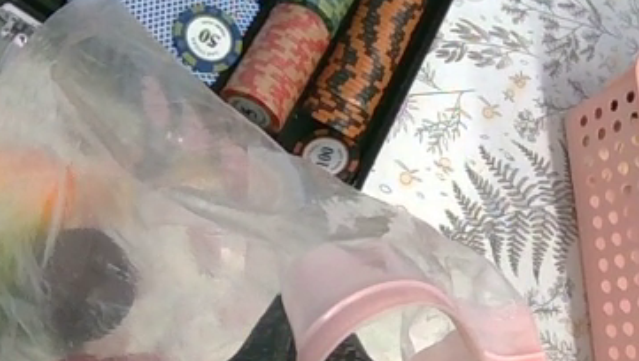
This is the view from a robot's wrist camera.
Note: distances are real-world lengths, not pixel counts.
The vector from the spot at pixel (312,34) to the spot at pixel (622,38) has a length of 0.303m.
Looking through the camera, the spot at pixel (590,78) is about 0.589m away.
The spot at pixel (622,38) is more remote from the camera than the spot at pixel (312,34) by 0.172m.
